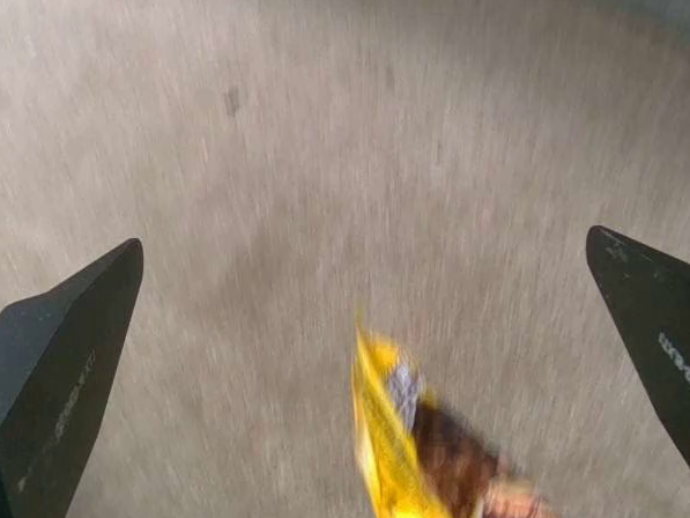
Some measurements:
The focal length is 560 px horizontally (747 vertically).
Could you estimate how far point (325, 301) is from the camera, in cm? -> 37.8
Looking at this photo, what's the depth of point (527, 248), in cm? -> 36.2
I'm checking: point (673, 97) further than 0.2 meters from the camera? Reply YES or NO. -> YES.
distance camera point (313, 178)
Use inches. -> 16.7
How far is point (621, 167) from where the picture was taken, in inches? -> 14.5
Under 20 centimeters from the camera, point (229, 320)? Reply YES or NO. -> NO.
